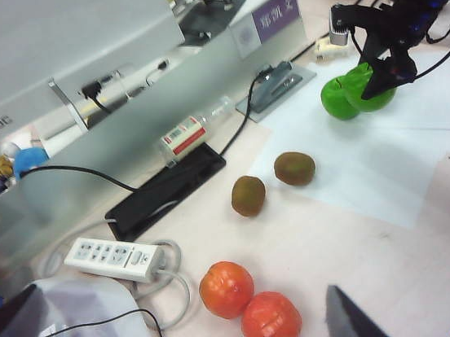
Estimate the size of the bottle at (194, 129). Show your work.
Real size ≈ 19.3 cm
Endpoints: (163, 154), (231, 101)
Apparent size = √((231 - 163)² + (154 - 101)²) = 86 px
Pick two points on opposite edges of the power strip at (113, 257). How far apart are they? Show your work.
Real size ≈ 6.0 cm
Endpoints: (111, 276), (115, 241)
Apparent size = √((115 - 111)² + (276 - 241)²) = 35 px
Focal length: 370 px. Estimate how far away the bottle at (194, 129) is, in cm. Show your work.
Depth = focal length · real size / apparent size = 370 · 19.3 / 86 = 83.0 cm
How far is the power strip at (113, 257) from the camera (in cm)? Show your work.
Depth = focal length · real size / apparent size = 370 · 6.0 / 35 = 63.4 cm
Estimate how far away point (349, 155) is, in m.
0.664
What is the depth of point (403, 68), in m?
0.495
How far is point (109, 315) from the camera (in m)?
0.572
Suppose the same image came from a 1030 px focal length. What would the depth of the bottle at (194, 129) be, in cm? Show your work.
Depth = focal length · real size / apparent size = 1030 · 19.3 / 86 = 231.2 cm
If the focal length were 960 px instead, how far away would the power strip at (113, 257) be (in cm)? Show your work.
Depth = focal length · real size / apparent size = 960 · 6.0 / 35 = 164.6 cm
